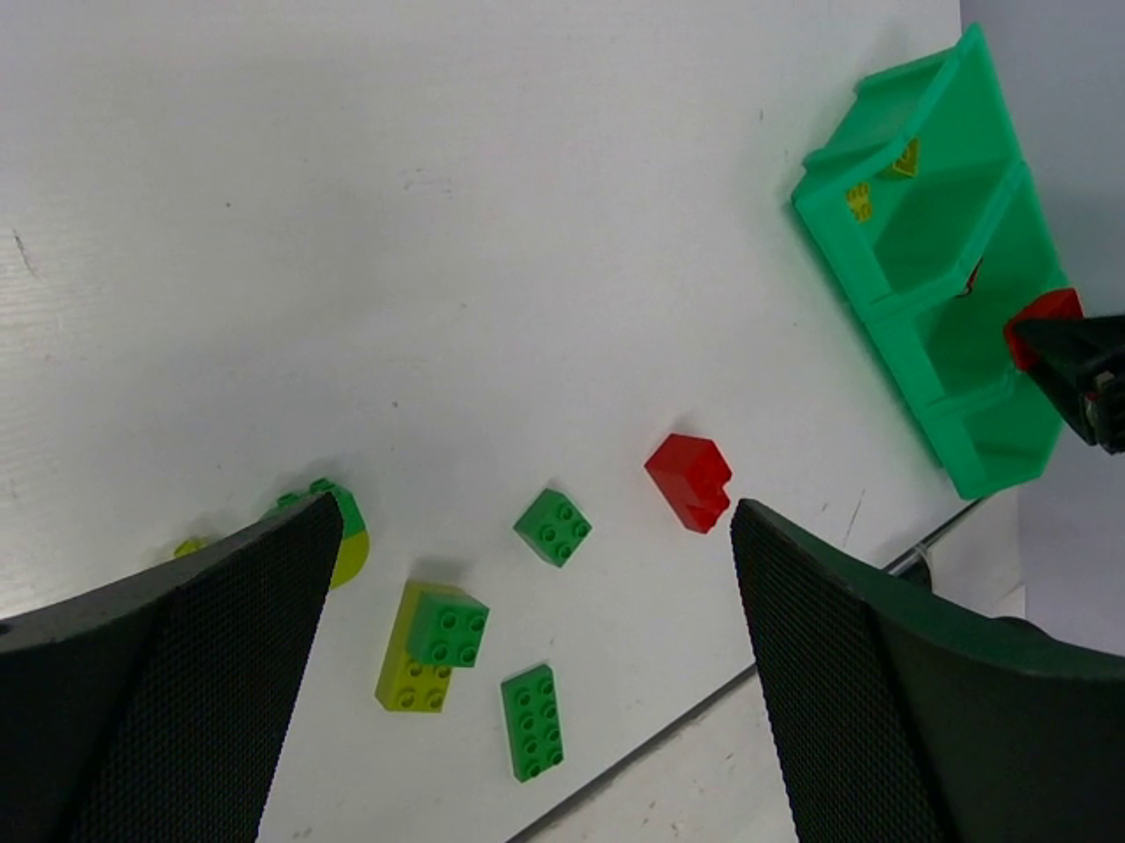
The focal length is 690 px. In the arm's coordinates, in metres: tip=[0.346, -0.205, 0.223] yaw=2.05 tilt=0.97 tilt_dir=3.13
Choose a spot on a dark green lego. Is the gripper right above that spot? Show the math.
Dark green lego: pixel (552, 525)
Where the gripper would land: (297, 437)
Offset right in the picture ≈ 0.136 m
Offset up in the picture ≈ -0.055 m
Picture right, in the arm's axes = (cos(yaw), sin(yaw)) = (cos(2.05), sin(2.05)) = (-0.461, 0.887)
Picture up, in the arm's axes = (-sin(yaw), cos(yaw)) = (-0.887, -0.461)
Move = offset right × picture right + offset up × picture up = 0.136 × (-0.461, 0.887) + (-0.055) × (-0.887, -0.461) = (-0.014, 0.146) m
New position = tip + move = (0.346, -0.205) + (-0.014, 0.146) = (0.332, -0.059) m
Length of the move = √((-0.014)² + 0.146²) = 0.147 m
Lined up (within 0.02 m)? 0.147 ≥ 0.02, so no
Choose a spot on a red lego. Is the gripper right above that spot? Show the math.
Red lego: pixel (689, 469)
Where the gripper would land: (297, 437)
Offset right in the picture ≈ 0.223 m
Offset up in the picture ≈ -0.026 m
Picture right, in the arm's axes = (cos(yaw), sin(yaw)) = (cos(2.05), sin(2.05)) = (-0.461, 0.887)
Picture up, in the arm's axes = (-sin(yaw), cos(yaw)) = (-0.887, -0.461)
Move = offset right × picture right + offset up × picture up = 0.223 × (-0.461, 0.887) + (-0.026) × (-0.887, -0.461) = (-0.080, 0.210) m
New position = tip + move = (0.346, -0.205) + (-0.080, 0.210) = (0.266, 0.005) m
Length of the move = √((-0.080)² + 0.210²) = 0.225 m
Lined up (within 0.02 m)? 0.225 ≥ 0.02, so no
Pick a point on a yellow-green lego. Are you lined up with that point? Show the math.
Yellow-green lego: pixel (412, 685)
Where the gripper would land: (297, 437)
Offset right in the picture ≈ 0.051 m
Offset up in the picture ≈ -0.129 m
Picture right, in the arm's axes = (cos(yaw), sin(yaw)) = (cos(2.05), sin(2.05)) = (-0.461, 0.887)
Picture up, in the arm's axes = (-sin(yaw), cos(yaw)) = (-0.887, -0.461)
Move = offset right × picture right + offset up × picture up = 0.051 × (-0.461, 0.887) + (-0.129) × (-0.887, -0.461) = (0.091, 0.105) m
New position = tip + move = (0.346, -0.205) + (0.091, 0.105) = (0.437, -0.100) m
Length of the move = √(0.091² + 0.105²) = 0.139 m
Lined up (within 0.02 m)? 0.139 ≥ 0.02, so no
